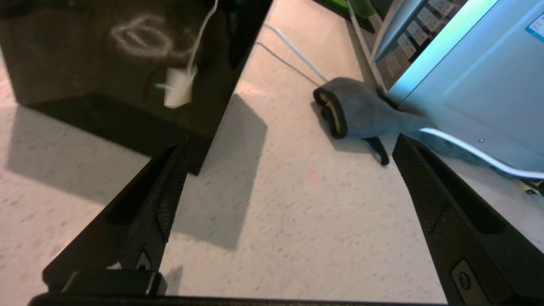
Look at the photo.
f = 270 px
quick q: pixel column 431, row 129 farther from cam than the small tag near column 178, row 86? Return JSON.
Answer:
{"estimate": true}
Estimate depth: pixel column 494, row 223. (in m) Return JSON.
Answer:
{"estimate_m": 0.079}
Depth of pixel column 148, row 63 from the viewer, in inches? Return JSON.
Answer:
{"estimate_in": 5.3}
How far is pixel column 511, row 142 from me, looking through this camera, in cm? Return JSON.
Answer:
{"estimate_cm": 42.2}
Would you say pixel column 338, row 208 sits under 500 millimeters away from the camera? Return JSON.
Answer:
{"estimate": true}
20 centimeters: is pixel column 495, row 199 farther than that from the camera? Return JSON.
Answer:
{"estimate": true}
